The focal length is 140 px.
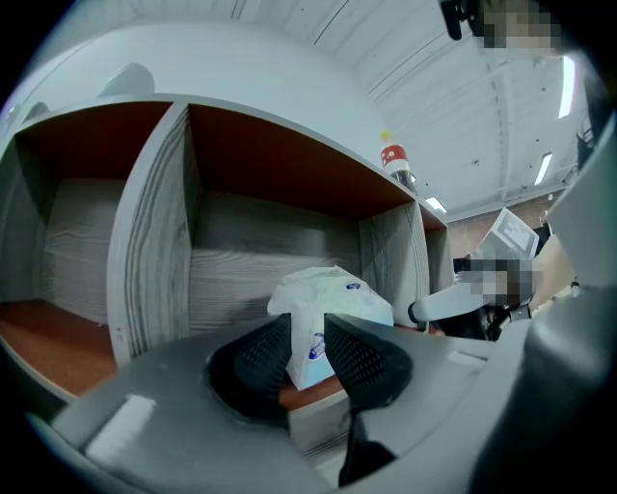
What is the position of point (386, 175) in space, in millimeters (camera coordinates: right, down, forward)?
(99, -89, 162)

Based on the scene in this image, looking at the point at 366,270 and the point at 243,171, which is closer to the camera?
the point at 243,171

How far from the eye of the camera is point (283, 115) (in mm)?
272

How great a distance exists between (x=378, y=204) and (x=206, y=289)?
0.936ft

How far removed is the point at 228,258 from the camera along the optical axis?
179mm

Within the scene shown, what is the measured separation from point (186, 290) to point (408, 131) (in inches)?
100.63

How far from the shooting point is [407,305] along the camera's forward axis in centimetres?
20.0

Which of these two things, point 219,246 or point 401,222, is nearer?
point 219,246

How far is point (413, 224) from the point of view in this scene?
8.08 inches

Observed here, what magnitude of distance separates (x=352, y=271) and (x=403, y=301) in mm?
109

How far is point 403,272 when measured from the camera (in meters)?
0.214

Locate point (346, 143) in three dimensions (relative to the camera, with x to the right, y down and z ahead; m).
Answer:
(0.110, -0.297, 0.366)

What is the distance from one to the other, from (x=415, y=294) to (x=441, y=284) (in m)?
0.259

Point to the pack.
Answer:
[333,299]

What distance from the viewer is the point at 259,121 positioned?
0.089m

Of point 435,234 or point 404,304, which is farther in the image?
point 435,234

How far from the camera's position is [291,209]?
0.777 feet

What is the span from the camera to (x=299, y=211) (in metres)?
0.244
